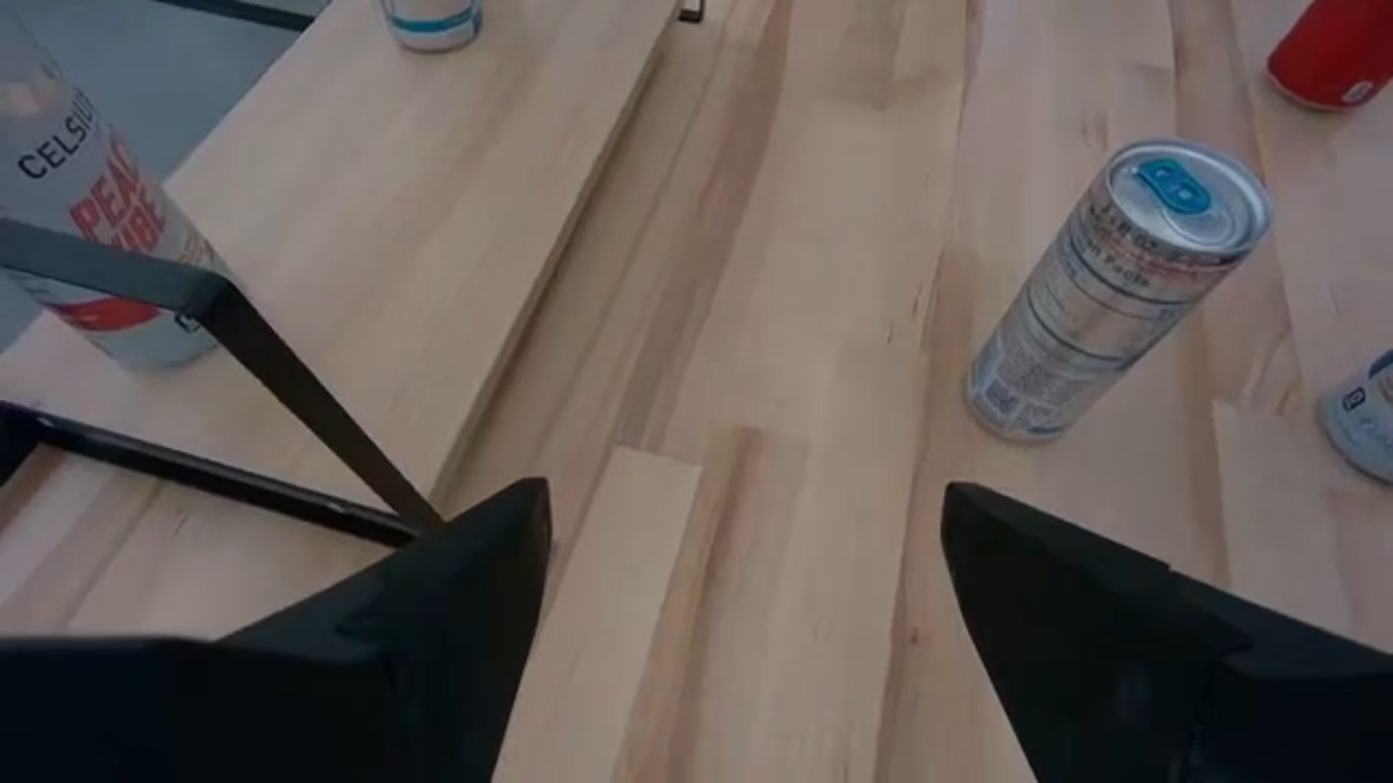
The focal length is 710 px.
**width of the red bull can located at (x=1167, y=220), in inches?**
roughly 2.0 inches

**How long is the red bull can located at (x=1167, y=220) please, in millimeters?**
Around 140 millimeters long.

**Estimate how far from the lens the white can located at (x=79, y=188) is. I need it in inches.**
8.7 inches.

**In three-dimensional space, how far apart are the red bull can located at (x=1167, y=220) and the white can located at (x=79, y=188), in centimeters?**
I'd say 34.8 centimeters.

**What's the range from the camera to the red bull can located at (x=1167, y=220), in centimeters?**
That's 22.6 centimeters.

